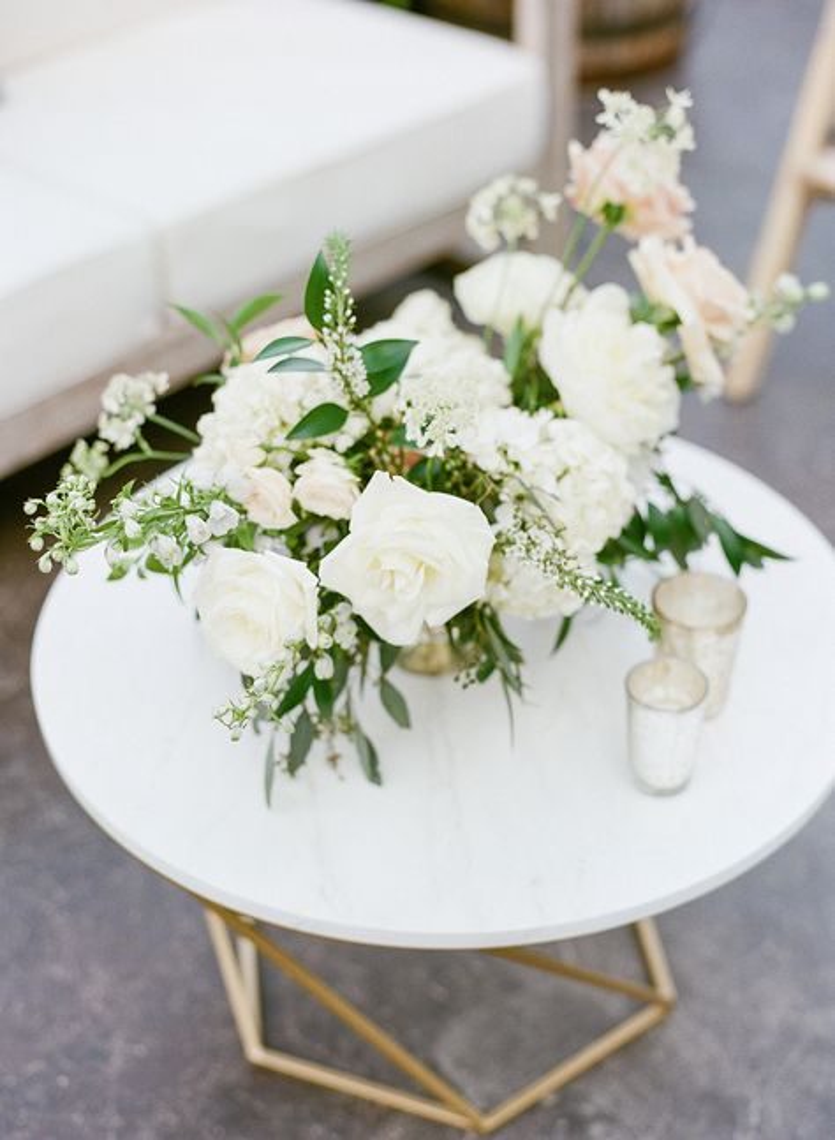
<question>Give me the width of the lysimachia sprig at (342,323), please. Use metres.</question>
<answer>About 0.02 m</answer>
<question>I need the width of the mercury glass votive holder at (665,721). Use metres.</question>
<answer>About 0.04 m</answer>
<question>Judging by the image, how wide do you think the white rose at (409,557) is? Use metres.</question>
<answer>About 0.09 m</answer>
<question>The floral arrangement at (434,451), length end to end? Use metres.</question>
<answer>About 0.47 m</answer>
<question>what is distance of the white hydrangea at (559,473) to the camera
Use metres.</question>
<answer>About 1.27 m</answer>
